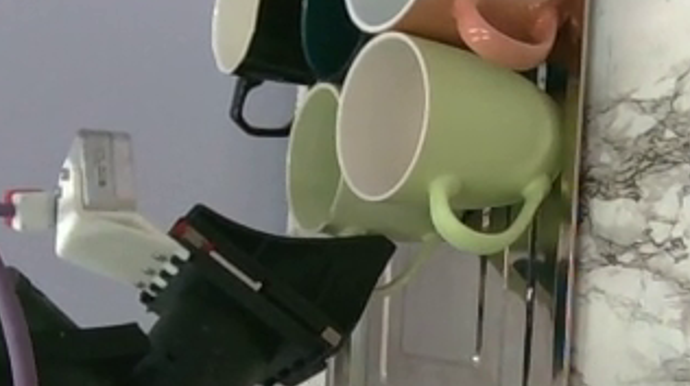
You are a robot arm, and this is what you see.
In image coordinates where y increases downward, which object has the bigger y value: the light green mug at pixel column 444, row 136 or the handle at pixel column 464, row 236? the handle
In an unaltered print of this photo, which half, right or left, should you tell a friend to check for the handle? right
